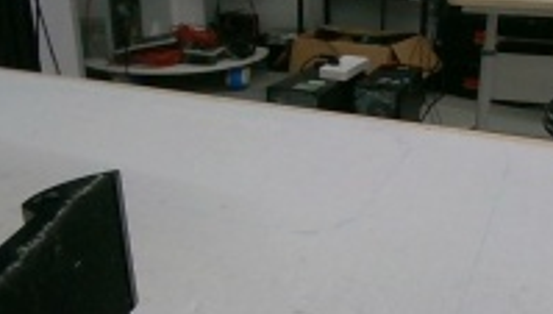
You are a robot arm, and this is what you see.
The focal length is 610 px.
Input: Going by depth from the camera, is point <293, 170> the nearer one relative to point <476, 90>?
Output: Yep
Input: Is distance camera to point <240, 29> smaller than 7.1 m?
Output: Yep
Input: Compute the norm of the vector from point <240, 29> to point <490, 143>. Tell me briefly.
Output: Looks like 2.99 m.
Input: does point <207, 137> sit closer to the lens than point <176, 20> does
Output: Yep
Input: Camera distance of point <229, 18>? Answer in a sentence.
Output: I'd estimate 3.34 m.
